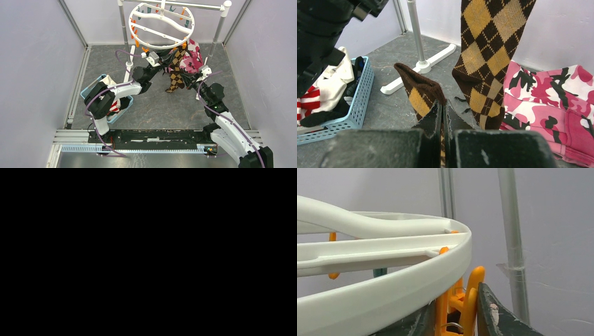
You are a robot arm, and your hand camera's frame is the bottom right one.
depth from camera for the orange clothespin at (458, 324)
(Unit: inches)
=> 5.6 in
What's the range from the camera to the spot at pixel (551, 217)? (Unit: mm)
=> 602 mm
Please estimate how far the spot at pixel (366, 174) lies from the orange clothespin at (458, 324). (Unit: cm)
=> 53.5 cm
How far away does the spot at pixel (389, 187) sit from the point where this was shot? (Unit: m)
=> 0.647 m
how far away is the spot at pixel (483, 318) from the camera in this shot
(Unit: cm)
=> 10.2 cm
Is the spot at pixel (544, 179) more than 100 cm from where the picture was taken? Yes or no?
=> No
